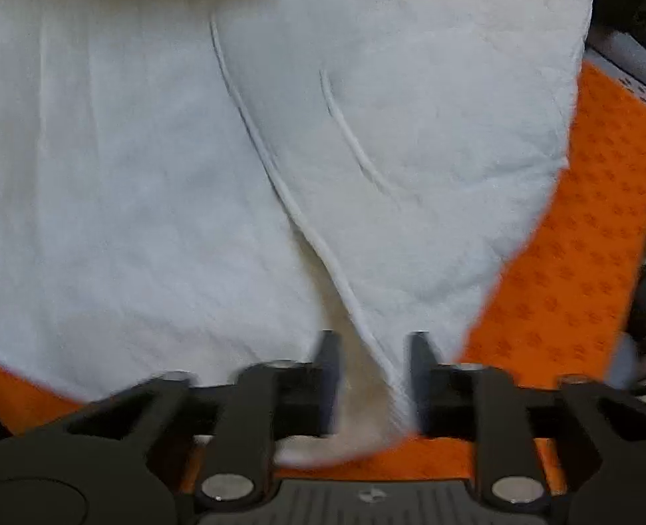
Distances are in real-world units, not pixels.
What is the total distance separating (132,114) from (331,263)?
0.150 m

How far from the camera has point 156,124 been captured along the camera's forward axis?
26.8cm

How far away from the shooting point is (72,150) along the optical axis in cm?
25.2

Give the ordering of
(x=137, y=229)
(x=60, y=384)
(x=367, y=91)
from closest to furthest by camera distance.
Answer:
(x=60, y=384) < (x=137, y=229) < (x=367, y=91)

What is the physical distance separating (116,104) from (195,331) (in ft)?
0.479

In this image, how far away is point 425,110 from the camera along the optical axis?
29.0cm

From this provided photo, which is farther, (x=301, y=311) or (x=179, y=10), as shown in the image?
(x=179, y=10)

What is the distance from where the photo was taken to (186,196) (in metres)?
0.257

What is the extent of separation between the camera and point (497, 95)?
0.300 m

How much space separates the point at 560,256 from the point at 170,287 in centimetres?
24.8

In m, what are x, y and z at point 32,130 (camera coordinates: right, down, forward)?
(-0.174, -0.073, 0.249)

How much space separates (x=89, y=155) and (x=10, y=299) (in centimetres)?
9.2

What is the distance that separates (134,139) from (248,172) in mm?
70

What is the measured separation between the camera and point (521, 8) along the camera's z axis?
1.091 feet

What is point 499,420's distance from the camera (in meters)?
0.075

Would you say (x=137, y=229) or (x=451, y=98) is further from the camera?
(x=451, y=98)

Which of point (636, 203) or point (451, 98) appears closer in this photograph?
point (451, 98)

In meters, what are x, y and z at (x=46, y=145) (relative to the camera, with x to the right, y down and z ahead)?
(-0.162, -0.064, 0.249)

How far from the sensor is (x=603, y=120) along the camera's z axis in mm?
386

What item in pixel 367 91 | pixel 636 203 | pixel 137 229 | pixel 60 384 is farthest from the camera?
pixel 636 203

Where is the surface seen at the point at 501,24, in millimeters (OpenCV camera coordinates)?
(135, -183, 332)

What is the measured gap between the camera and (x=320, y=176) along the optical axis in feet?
0.867

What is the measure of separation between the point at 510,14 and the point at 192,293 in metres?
0.311
